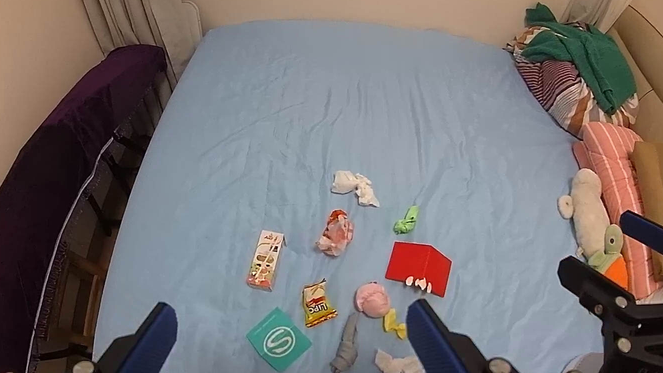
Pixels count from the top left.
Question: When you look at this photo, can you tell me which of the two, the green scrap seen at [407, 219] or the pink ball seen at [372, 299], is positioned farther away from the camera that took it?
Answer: Looks like the green scrap.

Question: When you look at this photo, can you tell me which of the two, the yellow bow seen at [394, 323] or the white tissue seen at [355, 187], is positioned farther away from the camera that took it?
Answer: Looks like the white tissue.

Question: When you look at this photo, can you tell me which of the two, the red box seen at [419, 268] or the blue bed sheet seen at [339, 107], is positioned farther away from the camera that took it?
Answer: Looks like the blue bed sheet.

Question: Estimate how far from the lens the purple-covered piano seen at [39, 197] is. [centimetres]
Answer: Close to 61.8 cm.

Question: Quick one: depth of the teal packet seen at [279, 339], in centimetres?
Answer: About 57.1 cm.

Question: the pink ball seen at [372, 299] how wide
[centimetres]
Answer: Maybe 6.7 cm.

